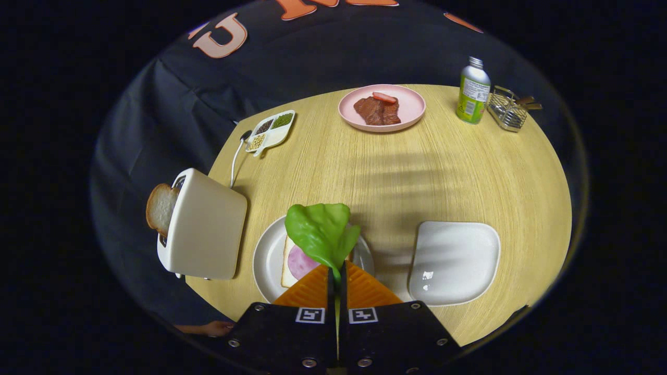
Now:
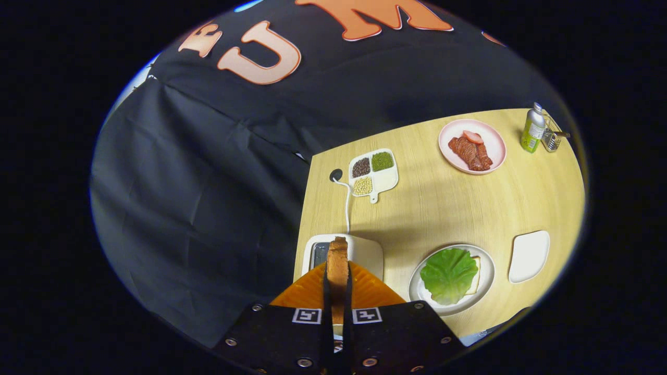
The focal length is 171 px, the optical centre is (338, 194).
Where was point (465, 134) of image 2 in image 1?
[374, 94]
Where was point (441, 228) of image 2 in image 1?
[311, 186]
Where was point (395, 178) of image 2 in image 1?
[285, 134]
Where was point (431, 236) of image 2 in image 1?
[298, 194]
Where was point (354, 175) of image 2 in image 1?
[256, 133]
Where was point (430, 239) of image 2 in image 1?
[296, 198]
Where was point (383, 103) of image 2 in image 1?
[309, 72]
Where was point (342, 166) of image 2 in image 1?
[253, 127]
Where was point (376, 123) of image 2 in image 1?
[304, 92]
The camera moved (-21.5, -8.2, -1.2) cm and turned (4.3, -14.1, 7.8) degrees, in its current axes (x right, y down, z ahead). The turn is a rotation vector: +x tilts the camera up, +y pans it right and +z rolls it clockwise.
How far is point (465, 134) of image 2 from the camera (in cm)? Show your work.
Same point in image 1: (374, 94)
Lens distortion: too large to triangulate
Depth by eye ≈ 34.6 cm
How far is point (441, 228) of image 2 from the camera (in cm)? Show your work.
Same point in image 1: (311, 186)
Lens distortion: too large to triangulate
Depth by eye ≈ 34.4 cm
